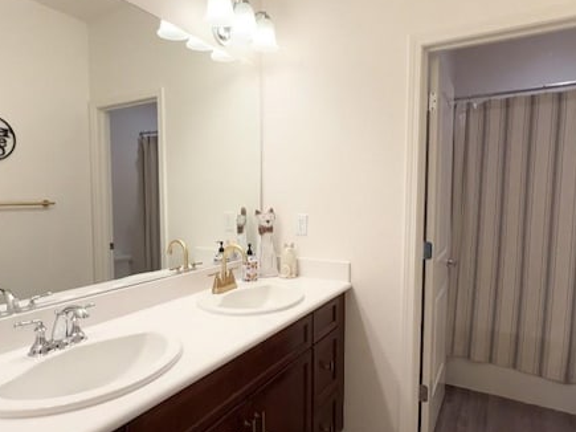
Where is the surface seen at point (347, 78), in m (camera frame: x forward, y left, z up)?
(1.86, -0.29, 0.67)

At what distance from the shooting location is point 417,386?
72.5 inches

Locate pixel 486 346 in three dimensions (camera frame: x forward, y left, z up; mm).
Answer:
(2483, -1304, -856)

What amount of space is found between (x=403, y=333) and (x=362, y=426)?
1.82ft

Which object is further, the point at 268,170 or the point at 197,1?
the point at 268,170

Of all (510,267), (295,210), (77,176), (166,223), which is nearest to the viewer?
(77,176)

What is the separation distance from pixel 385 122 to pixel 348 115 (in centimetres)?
19

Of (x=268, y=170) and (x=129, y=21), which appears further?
(x=268, y=170)

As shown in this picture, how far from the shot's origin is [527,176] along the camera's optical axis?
2338 mm

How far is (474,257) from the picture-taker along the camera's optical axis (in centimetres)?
251

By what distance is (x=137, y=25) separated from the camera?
1.49 meters

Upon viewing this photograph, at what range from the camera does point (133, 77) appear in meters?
1.51

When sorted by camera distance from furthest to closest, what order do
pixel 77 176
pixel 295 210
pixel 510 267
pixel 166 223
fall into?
pixel 510 267 > pixel 295 210 > pixel 166 223 > pixel 77 176

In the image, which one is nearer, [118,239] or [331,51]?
[118,239]

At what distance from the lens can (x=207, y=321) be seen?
1.35m

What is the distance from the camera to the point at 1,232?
1133mm

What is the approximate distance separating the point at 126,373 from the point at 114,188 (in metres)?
0.69

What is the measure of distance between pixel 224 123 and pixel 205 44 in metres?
0.40

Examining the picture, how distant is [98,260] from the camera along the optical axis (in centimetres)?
139

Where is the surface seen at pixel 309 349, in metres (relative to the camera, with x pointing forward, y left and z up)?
(1.56, -0.09, -0.55)

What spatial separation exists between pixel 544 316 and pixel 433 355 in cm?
91

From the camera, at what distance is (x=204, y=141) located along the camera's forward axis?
197 centimetres

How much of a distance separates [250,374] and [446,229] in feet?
5.21
